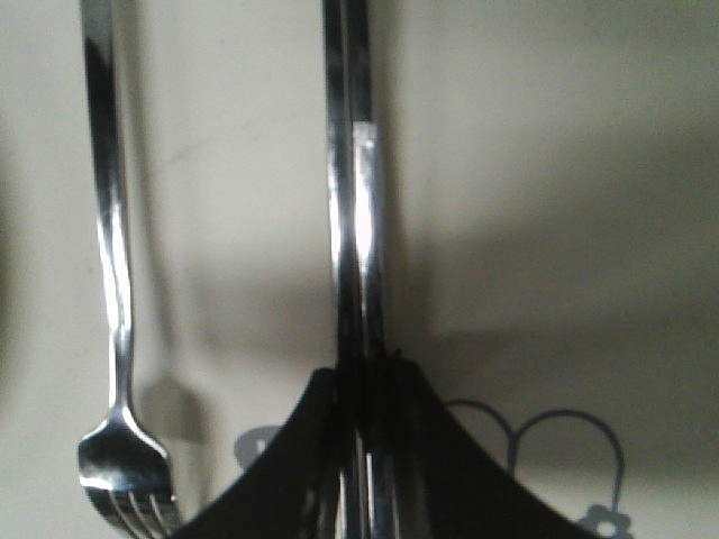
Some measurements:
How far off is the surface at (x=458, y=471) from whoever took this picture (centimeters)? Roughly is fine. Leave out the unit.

7

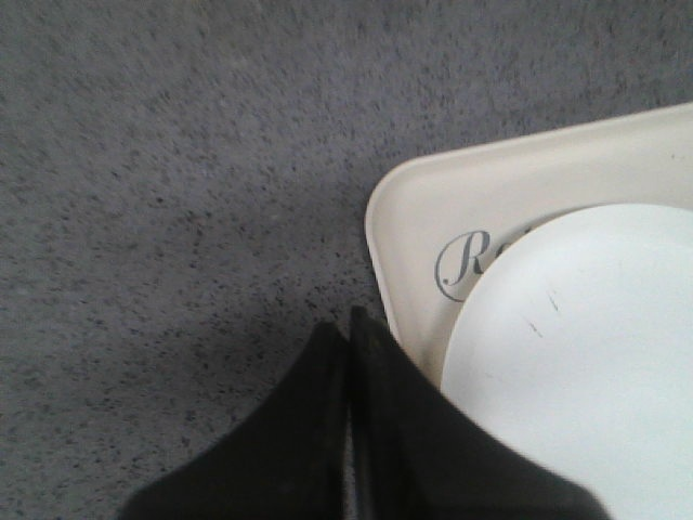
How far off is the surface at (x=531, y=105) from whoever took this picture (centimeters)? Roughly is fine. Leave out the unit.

27

